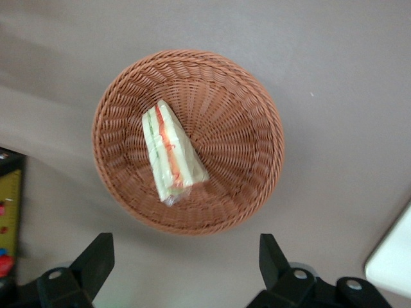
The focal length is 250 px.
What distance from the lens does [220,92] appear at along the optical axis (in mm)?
388

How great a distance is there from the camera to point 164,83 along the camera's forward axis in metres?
0.39

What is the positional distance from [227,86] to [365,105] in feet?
0.72

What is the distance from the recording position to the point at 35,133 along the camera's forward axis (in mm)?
444

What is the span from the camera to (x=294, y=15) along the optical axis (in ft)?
1.17

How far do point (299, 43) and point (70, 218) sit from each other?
1.704 ft

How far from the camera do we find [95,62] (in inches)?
15.61

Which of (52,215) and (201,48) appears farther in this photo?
(52,215)

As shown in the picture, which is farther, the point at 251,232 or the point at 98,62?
the point at 251,232

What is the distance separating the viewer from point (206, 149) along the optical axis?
0.41 meters

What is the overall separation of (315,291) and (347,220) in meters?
0.42

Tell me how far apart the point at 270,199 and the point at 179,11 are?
34.1 cm

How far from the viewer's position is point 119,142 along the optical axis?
1.371 feet

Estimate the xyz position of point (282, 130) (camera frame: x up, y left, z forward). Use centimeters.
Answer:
(3.8, -10.7, 35.6)

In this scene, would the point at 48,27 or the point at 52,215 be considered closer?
the point at 48,27

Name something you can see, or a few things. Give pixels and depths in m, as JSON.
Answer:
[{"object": "tray", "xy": [395, 257], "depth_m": 0.465}, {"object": "sandwich", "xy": [170, 155], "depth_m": 0.336}]

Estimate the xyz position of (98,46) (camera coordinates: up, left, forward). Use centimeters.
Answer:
(17.5, 16.9, 38.8)

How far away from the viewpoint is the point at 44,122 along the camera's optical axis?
17.17 inches
